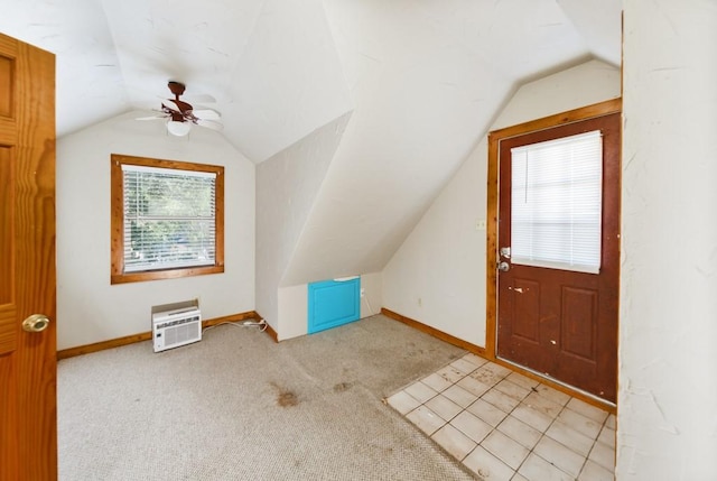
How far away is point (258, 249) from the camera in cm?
362

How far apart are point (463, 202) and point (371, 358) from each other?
1838mm

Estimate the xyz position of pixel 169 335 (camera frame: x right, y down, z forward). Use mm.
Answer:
(-1952, 985, 2818)

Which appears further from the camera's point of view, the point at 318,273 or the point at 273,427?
the point at 318,273

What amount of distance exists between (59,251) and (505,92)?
431 cm

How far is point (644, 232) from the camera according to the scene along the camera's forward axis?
2.25ft

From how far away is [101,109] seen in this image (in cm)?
250

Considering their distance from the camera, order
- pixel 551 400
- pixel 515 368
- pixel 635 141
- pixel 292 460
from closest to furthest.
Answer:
pixel 635 141 → pixel 292 460 → pixel 551 400 → pixel 515 368

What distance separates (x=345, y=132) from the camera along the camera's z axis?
1.91 metres

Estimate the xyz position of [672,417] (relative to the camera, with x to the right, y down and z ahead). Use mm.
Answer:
(739, 416, 641)

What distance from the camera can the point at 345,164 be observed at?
2.12 m

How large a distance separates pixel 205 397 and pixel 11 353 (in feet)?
4.59

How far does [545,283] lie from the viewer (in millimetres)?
2273

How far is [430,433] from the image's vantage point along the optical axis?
1758 millimetres

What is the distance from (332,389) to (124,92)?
10.3 ft

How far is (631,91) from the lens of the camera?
704mm

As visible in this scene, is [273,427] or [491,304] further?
[491,304]

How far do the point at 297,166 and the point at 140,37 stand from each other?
4.30 feet

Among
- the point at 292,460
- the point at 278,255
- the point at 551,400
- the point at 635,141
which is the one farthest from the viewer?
the point at 278,255

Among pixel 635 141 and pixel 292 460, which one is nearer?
pixel 635 141

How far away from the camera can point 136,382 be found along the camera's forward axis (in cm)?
226

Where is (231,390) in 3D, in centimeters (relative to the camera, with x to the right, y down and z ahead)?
(-101, 119, 217)

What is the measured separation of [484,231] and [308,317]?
7.08 feet
